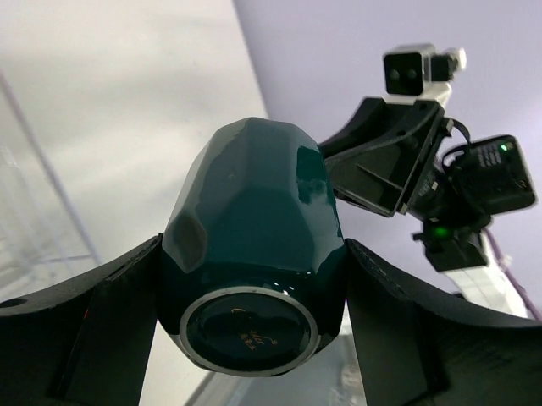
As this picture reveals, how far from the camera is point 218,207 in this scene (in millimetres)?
114

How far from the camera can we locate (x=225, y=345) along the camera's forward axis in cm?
10.9

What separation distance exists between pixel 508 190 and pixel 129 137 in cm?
46.1

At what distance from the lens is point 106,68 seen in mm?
450

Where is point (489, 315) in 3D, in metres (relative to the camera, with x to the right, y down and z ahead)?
(0.046, 0.023, 0.068)

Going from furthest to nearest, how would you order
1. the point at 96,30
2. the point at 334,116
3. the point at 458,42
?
1. the point at 334,116
2. the point at 458,42
3. the point at 96,30

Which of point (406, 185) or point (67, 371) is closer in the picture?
point (67, 371)

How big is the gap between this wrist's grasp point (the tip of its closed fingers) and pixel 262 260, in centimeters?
4.9

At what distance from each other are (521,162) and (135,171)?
1.496ft

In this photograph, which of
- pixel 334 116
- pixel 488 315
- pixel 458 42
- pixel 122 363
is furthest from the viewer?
pixel 334 116

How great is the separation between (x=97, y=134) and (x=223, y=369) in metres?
0.406

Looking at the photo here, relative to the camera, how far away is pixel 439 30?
2.113ft

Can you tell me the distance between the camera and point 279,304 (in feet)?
0.327

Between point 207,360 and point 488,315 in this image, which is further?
point 207,360

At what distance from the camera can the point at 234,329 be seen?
10.6cm

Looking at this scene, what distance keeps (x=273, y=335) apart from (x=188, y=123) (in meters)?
0.526

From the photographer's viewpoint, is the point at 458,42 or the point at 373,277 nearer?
the point at 373,277

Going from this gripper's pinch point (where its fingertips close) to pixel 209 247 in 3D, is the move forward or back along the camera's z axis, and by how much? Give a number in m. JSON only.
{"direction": "back", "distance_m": 0.047}

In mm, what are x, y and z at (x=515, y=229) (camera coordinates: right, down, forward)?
(558, 56, 744)

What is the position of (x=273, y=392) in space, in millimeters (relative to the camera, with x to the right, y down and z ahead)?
(7, 403, 709)

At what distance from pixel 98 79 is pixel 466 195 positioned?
46.5 cm

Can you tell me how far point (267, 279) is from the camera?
0.097 m

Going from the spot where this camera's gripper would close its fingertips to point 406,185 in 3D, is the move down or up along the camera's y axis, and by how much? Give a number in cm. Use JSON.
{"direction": "up", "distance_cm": 3.4}

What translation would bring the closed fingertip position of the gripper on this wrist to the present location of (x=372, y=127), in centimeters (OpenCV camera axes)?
(9.8, -8.8, 14.9)

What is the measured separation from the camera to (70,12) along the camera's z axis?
41.7 cm

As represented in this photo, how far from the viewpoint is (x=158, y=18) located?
0.544 metres

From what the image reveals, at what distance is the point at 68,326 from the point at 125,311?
1.14 inches
